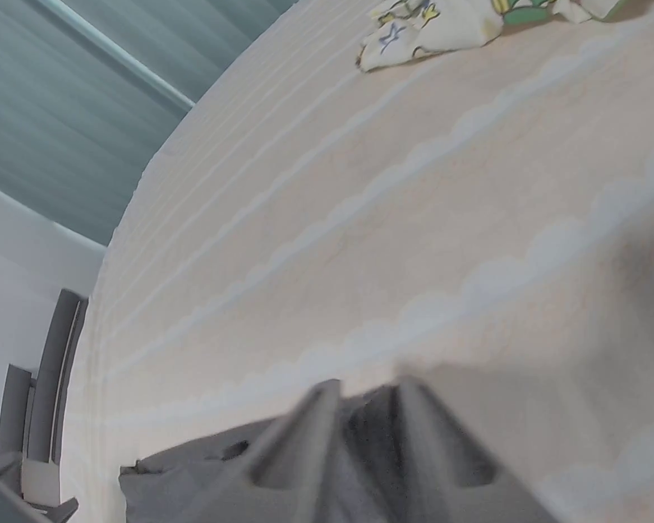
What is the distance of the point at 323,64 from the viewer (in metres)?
0.295

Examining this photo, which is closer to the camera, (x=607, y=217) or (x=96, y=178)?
(x=607, y=217)

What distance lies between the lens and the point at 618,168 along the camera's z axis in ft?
0.240

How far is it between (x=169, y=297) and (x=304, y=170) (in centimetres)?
21.9

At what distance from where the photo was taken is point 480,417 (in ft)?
0.279

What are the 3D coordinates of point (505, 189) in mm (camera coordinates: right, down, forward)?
(74, -29, 105)

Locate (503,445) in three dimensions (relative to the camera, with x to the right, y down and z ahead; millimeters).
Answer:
(55, 62, 77)

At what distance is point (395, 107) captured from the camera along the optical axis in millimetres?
174

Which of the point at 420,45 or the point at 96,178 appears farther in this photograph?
the point at 96,178

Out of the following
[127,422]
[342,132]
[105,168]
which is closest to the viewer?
[342,132]

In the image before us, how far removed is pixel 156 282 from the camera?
0.373 m

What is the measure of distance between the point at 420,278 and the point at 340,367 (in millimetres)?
54

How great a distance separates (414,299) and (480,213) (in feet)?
0.152

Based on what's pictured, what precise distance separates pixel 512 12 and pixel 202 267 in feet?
1.059

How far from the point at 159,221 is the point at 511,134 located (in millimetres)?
561

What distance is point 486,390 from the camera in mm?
87

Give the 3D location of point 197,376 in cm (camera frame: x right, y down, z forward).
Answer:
(-10.1, 9.0, 21.5)

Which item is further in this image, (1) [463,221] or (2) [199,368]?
(2) [199,368]

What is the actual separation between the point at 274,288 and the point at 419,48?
19.3cm

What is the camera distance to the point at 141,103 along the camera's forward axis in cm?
127.6

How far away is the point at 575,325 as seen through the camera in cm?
7.4

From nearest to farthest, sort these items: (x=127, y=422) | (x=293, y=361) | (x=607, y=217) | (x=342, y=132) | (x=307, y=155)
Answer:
(x=607, y=217) < (x=293, y=361) < (x=342, y=132) < (x=307, y=155) < (x=127, y=422)

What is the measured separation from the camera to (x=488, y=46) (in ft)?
0.449
